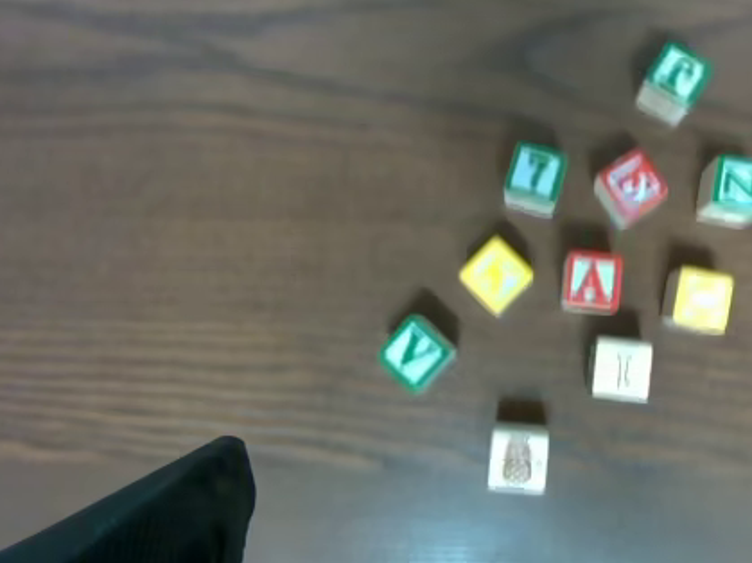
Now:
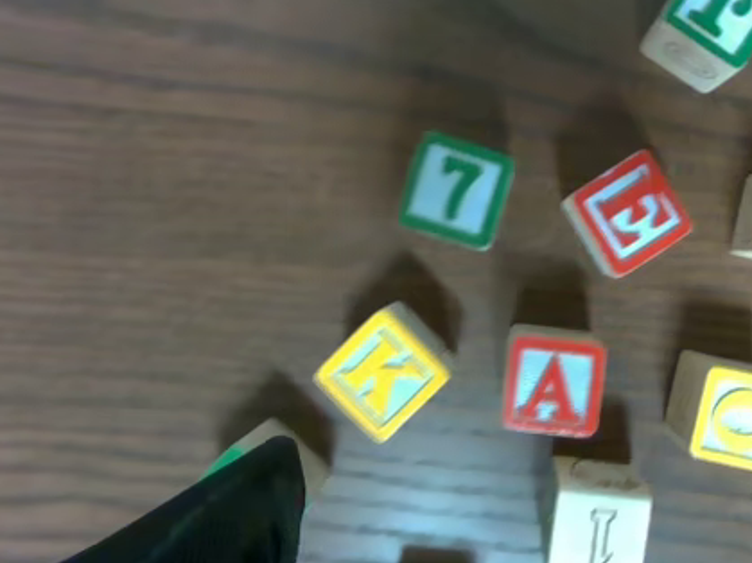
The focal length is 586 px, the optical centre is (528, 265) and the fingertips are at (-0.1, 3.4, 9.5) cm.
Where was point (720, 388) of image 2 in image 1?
[690, 279]
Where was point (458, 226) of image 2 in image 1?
[538, 191]
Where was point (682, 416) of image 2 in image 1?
[670, 306]
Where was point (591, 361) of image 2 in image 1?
[613, 264]
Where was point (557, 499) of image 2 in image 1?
[596, 348]
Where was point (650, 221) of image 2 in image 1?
[644, 186]
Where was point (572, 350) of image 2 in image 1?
[603, 257]
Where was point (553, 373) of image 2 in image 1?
[592, 272]
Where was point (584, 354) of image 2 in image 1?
[609, 259]
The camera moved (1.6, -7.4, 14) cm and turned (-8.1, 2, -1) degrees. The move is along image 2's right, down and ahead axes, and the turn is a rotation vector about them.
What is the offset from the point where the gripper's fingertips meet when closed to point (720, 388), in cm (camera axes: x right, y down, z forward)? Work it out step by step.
In image 1: (690, 279)
Lens distortion: small
Without the rotation = (690, 279) rotated by (8.1, -2, 1) degrees = (670, 199)
Shift in y = 199 - 388 = -189 px
Pixels from centre = 199 - 265 = -66 px
Depth = (focal length · move down - pixels from centre · move ahead) / shift = (586 · (-7.4) - (-66) · 14) / (-189) = (-4336.4 - (-924)) / (-189) = -3412.4 / (-189) = 18.1 cm
Right of the camera = (x - centre x) · depth / focal length = (720 - 528) · 18.1 / 586 = 5.9 cm
Down from the camera = (y - centre y) · depth / focal length = (388 - 265) · 18.1 / 586 = 3.8 cm
From the fingertips = (right, down, depth) - fingertips = (5.9, 3.8, 18.1) - (-0.1, 3.4, 9.5) = (6.0, 0.4, 8.6) cm
Between the fingers? no
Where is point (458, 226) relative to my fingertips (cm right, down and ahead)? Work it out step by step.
In image 1: (538, 191)
Lens distortion: small
Without the rotation = (538, 191) rotated by (8.1, -2, 1) degrees = (520, 105)
Shift in y = 105 - 226 = -121 px
Pixels from centre = 105 - 265 = -160 px
Depth = (focal length · move down - pixels from centre · move ahead) / shift = (586 · (-7.4) - (-160) · 14) / (-121) = (-4336.4 - (-2240)) / (-121) = -2096.4 / (-121) = 17.3 cm
Right of the camera = (x - centre x) · depth / focal length = (458 - 528) · 17.3 / 586 = -2.1 cm
Down from the camera = (y - centre y) · depth / focal length = (226 - 265) · 17.3 / 586 = -1.2 cm
From the fingertips = (right, down, depth) - fingertips = (-2.1, -1.2, 17.3) - (-0.1, 3.4, 9.5) = (-2.0, -4.6, 7.8) cm
Between the fingers? no
